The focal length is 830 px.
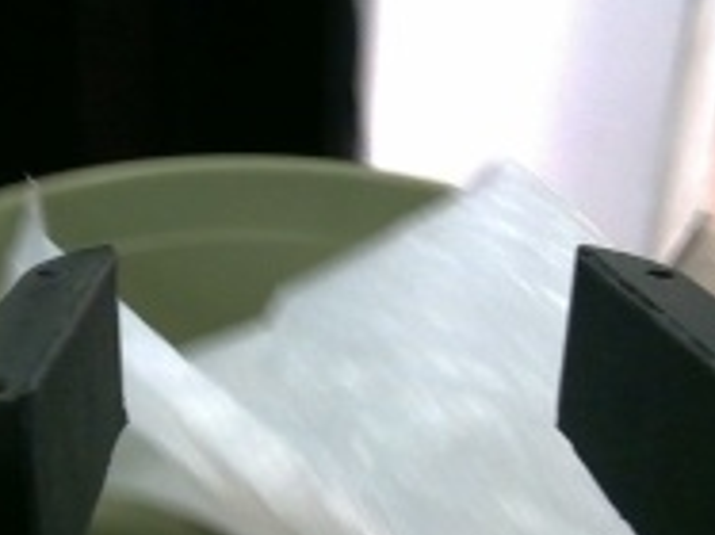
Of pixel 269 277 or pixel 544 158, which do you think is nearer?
pixel 269 277

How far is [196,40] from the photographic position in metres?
1.630

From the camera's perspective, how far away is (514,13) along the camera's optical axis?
6.017 ft

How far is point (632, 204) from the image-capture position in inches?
74.01

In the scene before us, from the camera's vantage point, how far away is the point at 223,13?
159.9 cm

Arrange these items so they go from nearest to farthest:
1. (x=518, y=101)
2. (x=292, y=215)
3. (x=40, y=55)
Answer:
(x=292, y=215)
(x=40, y=55)
(x=518, y=101)

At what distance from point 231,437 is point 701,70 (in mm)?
2044

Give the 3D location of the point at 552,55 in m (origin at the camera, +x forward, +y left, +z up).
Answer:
(1.833, -0.412, 0.457)

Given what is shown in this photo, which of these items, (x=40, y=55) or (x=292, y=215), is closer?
(x=292, y=215)

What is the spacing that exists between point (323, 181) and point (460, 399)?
0.459 feet

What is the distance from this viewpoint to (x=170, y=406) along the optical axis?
0.160 metres

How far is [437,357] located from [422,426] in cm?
2.4

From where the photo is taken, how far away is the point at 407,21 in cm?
194.3

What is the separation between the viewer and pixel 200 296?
0.338 meters

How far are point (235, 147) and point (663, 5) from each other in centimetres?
89.9

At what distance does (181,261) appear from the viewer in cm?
33.3

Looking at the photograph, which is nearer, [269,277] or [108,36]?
[269,277]

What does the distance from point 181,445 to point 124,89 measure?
1.594 m

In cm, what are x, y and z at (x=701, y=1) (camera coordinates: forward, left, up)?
(176.5, -69.5, 54.3)

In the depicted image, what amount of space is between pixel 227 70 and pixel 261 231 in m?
1.374

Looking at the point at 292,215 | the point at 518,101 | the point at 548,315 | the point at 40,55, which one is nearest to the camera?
the point at 548,315

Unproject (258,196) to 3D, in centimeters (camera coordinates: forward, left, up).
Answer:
(33.2, 4.1, 2.9)

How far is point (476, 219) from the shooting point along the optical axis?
268mm
